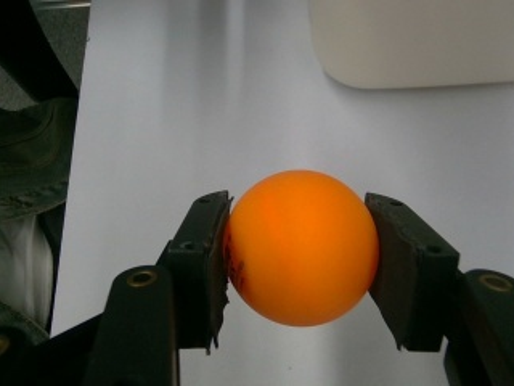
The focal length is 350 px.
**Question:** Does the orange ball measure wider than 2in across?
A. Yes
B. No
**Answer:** B

